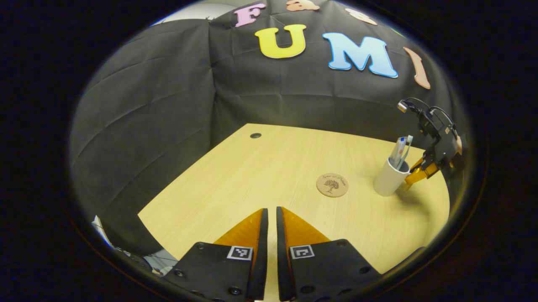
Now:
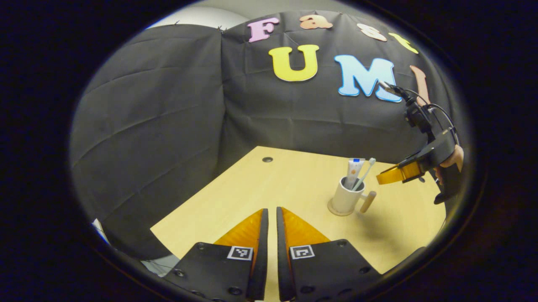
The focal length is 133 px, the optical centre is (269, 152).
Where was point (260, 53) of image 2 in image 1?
[246, 35]
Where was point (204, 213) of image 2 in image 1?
[186, 191]
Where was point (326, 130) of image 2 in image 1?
[318, 105]
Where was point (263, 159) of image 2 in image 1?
[251, 135]
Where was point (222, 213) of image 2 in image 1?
[204, 190]
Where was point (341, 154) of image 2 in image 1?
[335, 128]
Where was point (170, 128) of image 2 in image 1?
[159, 113]
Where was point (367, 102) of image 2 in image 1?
[360, 75]
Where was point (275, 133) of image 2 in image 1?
[265, 111]
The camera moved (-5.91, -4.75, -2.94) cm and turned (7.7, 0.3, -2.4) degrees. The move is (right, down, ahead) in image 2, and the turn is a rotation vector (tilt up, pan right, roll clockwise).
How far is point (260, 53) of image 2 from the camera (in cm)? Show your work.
Same point in image 1: (246, 35)
Lens distortion: too large to triangulate
Depth ≈ 69.9 cm
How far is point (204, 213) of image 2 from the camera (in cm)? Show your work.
Same point in image 1: (186, 191)
Lens distortion: too large to triangulate
Depth ≈ 35.4 cm
